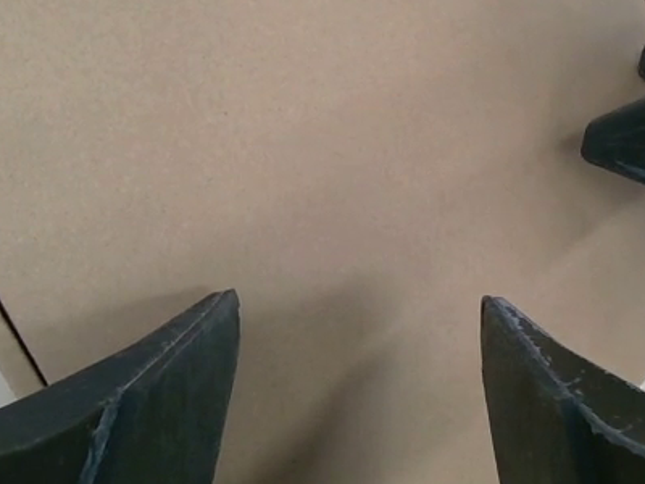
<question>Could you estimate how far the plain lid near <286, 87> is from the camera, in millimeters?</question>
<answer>Approx. 169 mm</answer>
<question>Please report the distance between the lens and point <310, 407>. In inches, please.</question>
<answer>Approx. 6.4 in</answer>
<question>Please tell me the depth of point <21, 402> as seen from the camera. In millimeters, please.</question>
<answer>Approx. 92 mm</answer>
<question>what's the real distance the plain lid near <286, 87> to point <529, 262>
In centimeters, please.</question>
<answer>Approx. 9.5 cm</answer>
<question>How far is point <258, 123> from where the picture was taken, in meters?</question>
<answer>Approx. 0.164 m</answer>
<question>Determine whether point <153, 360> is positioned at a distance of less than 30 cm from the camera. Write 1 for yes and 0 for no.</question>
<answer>1</answer>
